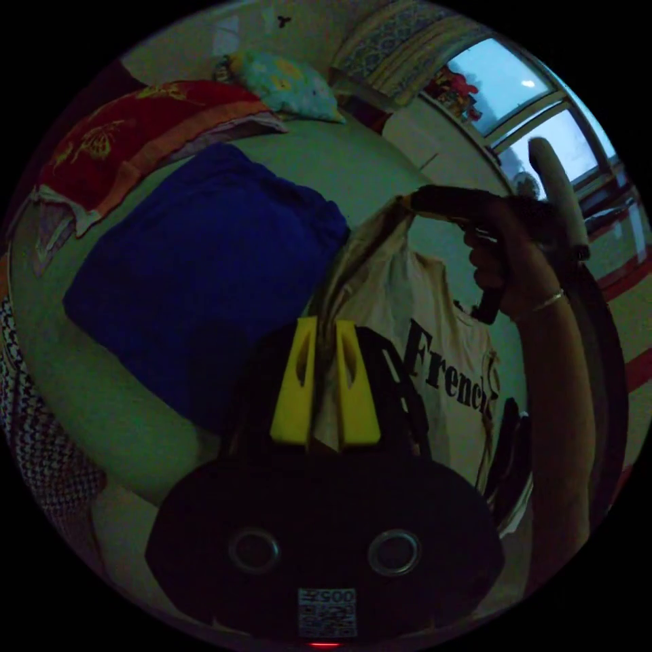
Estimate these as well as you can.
Length of the straight line joining the point at 460,303 and the point at 259,203? Report lengths in mm. Digits only.
618

depth of the point at 207,209
Report lengths in mm. Digits only.
209

If I'm looking through this camera, how far away is the point at 259,203? Report lengths in mm. Digits only.
254

I'd like to know which is nearer the camera: the point at 449,437 or the point at 314,195.
point at 314,195

